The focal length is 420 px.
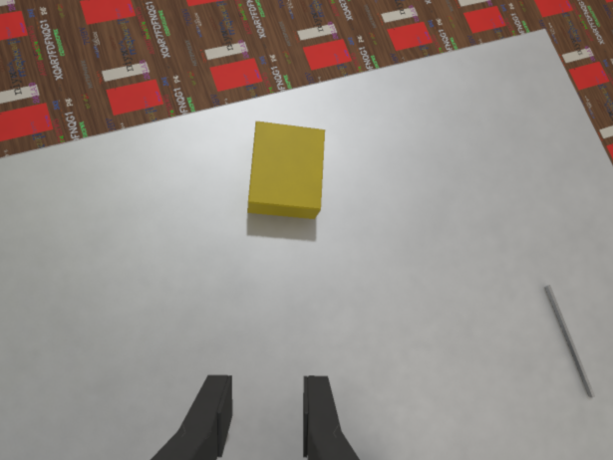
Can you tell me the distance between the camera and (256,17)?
1.14 m

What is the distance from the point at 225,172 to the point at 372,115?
123 mm

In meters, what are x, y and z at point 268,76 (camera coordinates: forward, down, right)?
(1.104, -0.406, -0.100)

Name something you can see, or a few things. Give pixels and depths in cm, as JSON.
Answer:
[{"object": "block", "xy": [286, 170], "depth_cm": 27.9}]

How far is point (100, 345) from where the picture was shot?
0.26 meters

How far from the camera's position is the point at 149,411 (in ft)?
0.85

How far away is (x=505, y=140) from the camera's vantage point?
34.1 cm

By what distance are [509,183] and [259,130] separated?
8.00 inches

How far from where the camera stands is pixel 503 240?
1.054 ft

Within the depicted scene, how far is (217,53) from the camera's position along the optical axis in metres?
1.10

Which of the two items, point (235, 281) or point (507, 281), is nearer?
point (235, 281)

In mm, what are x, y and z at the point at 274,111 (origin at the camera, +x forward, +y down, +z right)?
(316, -90, -24)

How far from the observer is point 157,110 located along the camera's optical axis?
3.404 ft

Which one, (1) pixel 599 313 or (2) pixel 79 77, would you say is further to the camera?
(2) pixel 79 77

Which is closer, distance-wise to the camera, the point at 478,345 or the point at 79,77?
the point at 478,345

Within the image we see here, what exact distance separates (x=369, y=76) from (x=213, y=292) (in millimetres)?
207

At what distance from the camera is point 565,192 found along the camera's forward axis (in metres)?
0.34

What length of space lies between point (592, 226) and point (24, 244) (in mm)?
418
